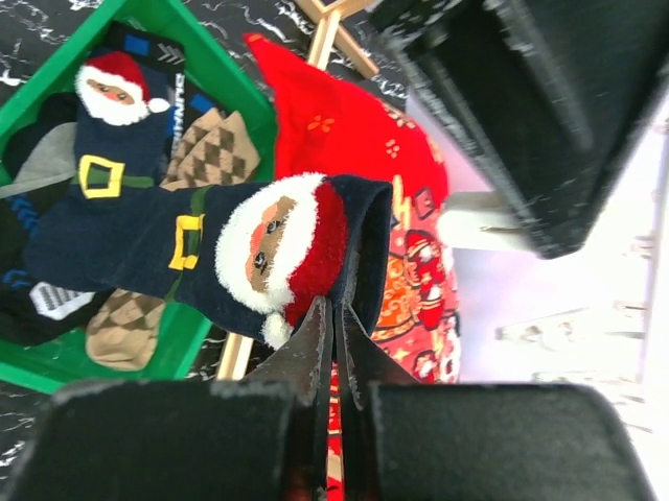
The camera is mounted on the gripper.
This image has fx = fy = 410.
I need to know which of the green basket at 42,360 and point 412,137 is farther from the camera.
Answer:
Point 412,137.
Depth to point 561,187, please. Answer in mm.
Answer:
Around 106mm.
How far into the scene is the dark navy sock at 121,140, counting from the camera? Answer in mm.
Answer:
Around 368mm.
